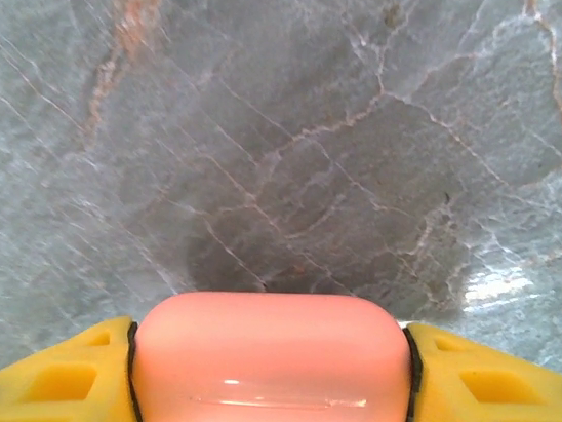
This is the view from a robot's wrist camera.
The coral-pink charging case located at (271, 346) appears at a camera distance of 75 mm.
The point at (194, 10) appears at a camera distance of 88 mm.
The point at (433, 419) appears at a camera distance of 76 mm.
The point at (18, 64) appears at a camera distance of 100 mm.
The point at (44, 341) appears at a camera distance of 130 mm.
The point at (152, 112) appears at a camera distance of 98 mm.
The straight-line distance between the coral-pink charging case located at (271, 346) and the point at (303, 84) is 56 mm.
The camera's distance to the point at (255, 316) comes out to 78 mm.
